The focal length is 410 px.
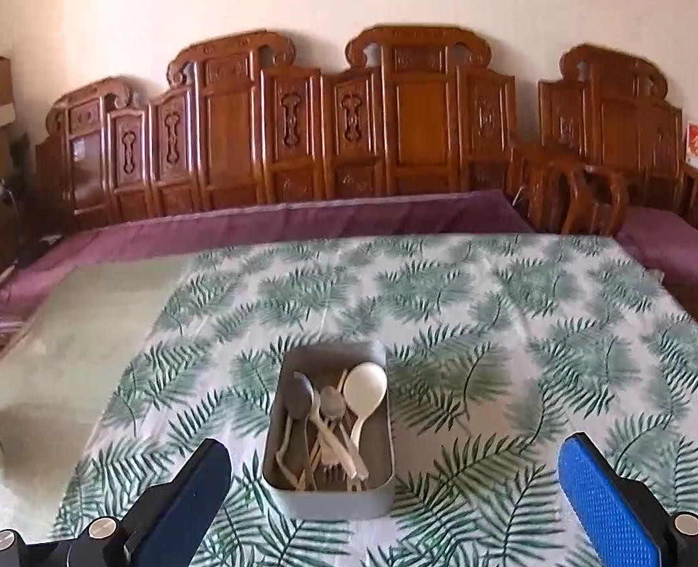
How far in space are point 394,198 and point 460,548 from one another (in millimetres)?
1236

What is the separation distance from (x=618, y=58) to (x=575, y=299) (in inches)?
50.46

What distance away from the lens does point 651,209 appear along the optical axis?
1281 mm

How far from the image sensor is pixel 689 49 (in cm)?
110.4

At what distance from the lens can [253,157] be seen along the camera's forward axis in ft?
4.76

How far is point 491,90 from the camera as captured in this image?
4.310 ft

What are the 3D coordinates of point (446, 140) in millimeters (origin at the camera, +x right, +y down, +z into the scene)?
(338, -520, 1383)

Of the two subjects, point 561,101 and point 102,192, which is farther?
point 102,192

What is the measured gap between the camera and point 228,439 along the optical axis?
0.44 meters

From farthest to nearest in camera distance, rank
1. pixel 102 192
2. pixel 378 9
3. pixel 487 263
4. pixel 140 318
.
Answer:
pixel 102 192
pixel 378 9
pixel 487 263
pixel 140 318

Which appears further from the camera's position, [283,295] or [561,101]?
[561,101]

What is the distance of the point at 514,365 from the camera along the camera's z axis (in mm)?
504

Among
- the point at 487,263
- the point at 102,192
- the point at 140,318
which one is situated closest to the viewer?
the point at 140,318

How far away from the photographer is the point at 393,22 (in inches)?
50.46

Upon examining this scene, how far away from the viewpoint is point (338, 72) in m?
1.38

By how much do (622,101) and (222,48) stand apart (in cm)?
154.8

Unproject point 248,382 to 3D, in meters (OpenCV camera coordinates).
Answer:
(-0.135, 0.128, 0.519)

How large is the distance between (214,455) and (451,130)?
1.45 m

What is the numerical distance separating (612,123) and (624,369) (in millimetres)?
1287

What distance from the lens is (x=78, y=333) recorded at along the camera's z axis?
0.66m

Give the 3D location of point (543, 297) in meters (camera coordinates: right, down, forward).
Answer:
(0.327, 0.020, 0.636)

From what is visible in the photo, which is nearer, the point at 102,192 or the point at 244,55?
the point at 244,55

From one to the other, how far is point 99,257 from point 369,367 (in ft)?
3.94
